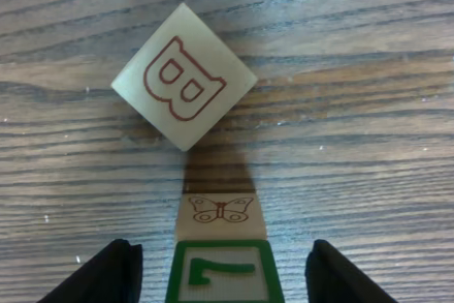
<question>how wide the cream lettered wooden cube seen at (185, 79) is? Measure in meters.</question>
<answer>Around 0.030 metres</answer>
